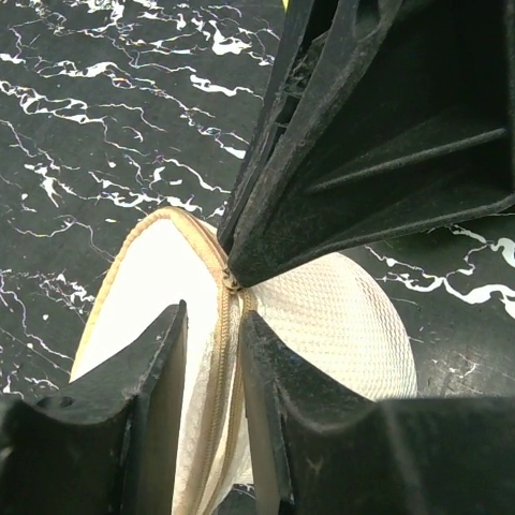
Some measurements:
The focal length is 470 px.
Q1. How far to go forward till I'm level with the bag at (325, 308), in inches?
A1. The bag at (325, 308): 0.8 in.

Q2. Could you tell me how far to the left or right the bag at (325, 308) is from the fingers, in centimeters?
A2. About 4.3 cm to the right.

